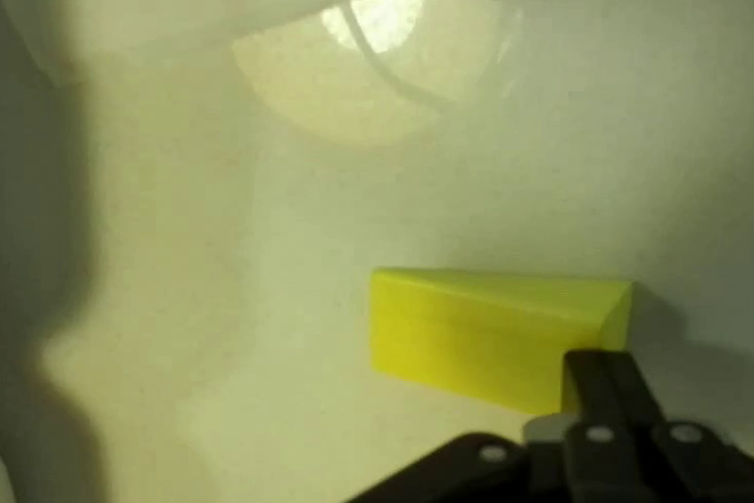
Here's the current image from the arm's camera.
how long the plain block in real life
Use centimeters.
6.0 centimetres.

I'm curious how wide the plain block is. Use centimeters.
3.2 centimetres.

